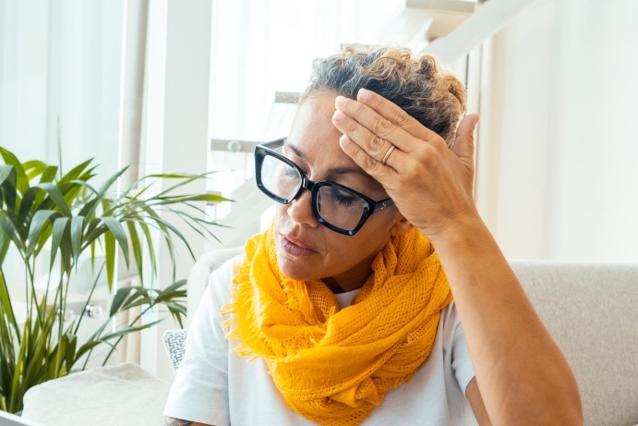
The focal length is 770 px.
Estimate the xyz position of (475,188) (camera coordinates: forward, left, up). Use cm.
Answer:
(410, -83, 13)

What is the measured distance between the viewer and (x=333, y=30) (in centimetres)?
309

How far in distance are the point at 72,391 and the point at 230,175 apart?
144 centimetres

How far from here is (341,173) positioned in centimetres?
92

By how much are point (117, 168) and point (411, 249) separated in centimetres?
181

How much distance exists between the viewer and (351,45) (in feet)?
3.40

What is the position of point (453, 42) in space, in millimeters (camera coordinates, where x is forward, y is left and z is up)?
(3130, -539, 681)

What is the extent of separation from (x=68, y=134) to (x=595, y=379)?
187cm

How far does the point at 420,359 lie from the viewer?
38.0 inches

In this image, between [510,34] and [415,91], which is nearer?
[415,91]

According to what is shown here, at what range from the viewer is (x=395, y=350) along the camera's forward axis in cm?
95

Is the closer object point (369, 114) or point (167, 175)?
point (369, 114)

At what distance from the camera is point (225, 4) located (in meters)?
2.73

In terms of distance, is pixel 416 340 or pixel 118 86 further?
pixel 118 86

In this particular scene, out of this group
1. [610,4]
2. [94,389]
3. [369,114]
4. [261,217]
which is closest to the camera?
[369,114]

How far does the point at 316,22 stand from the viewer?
3.04 meters

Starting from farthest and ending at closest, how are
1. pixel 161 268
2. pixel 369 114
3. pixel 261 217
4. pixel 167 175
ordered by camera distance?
1. pixel 261 217
2. pixel 161 268
3. pixel 167 175
4. pixel 369 114

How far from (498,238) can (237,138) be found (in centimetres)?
184

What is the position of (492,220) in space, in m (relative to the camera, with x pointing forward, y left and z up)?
(4.10, -0.92, -0.04)

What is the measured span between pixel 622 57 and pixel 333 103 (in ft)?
10.1

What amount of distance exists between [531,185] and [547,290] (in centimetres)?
268

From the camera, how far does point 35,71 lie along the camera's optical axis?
2513 mm

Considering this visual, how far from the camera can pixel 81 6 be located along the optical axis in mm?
2587
